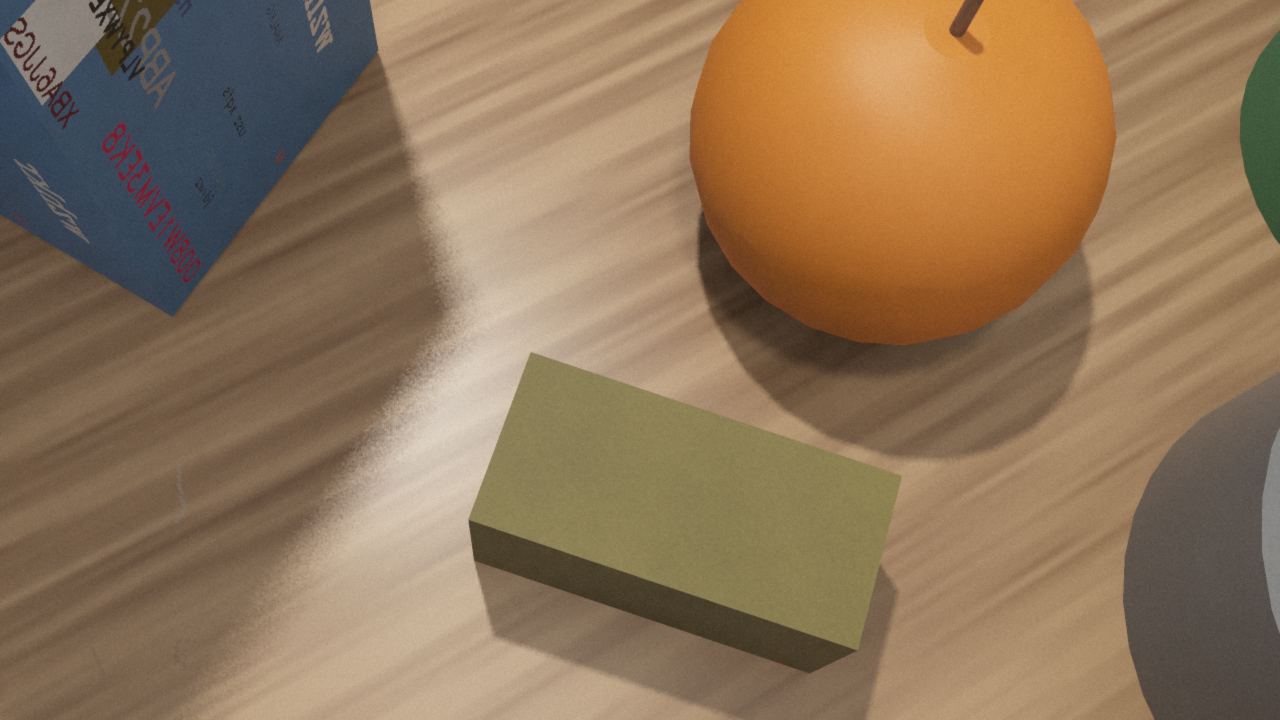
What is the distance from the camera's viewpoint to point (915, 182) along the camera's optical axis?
199 millimetres

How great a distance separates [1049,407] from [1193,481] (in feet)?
0.110

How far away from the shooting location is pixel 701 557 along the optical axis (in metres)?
0.204

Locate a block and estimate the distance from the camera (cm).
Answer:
[683,516], 20.6 cm

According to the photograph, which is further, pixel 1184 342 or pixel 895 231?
pixel 1184 342

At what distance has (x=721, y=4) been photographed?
27.9 centimetres

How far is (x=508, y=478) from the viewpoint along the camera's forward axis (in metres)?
0.205

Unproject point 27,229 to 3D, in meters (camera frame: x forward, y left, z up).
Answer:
(0.246, 0.115, 0.024)

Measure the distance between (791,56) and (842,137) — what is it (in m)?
0.016

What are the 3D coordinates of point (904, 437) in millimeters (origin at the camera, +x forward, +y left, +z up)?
(251, -51, -15)

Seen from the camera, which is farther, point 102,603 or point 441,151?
point 441,151

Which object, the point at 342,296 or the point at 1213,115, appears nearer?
the point at 342,296

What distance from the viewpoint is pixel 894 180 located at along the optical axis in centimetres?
20.0

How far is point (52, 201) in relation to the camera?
214 millimetres

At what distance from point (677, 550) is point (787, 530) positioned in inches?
0.70

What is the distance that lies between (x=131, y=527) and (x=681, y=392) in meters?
0.102

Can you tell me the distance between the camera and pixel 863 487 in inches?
8.29

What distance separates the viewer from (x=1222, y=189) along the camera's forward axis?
27.5 cm
